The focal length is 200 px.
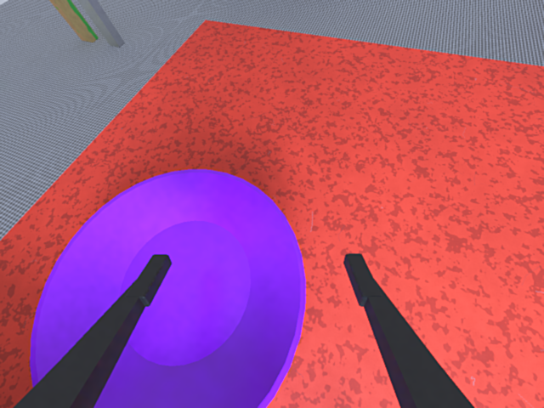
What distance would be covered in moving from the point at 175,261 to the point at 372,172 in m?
0.180

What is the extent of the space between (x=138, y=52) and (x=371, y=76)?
2.514 metres

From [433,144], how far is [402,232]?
0.315ft

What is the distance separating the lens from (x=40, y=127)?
154.7cm

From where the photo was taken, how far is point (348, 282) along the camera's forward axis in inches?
5.58

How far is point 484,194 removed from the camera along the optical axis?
16.2 cm

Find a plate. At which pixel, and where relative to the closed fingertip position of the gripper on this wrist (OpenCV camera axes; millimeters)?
(202, 303), offset (-40, 38, 25)

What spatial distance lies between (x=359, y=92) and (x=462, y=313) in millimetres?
215

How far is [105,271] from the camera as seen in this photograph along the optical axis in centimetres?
14.7

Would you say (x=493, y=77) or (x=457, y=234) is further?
(x=493, y=77)

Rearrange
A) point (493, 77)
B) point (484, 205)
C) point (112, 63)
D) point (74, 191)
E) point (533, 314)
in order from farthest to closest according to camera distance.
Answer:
point (112, 63) → point (493, 77) → point (74, 191) → point (484, 205) → point (533, 314)

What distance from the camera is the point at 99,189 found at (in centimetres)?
19.0

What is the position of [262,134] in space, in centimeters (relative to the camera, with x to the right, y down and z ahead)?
(-1.0, -7.1, 20.4)

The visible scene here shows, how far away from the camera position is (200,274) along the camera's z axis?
147 millimetres

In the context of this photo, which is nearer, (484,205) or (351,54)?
(484,205)

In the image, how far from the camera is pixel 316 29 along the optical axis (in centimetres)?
184.1

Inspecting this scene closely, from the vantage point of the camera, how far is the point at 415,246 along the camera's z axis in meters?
0.149

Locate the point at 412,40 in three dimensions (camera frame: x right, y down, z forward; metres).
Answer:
(1.185, -1.378, 1.676)
